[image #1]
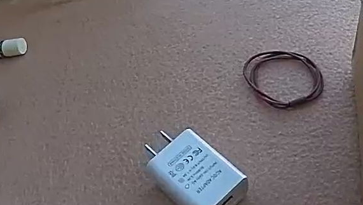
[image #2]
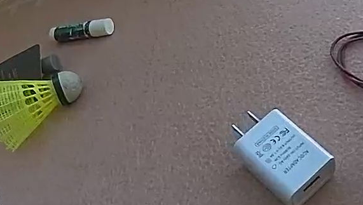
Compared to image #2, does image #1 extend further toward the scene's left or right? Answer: right
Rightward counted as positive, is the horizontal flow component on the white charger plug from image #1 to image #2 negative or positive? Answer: positive
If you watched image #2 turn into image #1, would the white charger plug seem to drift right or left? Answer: left
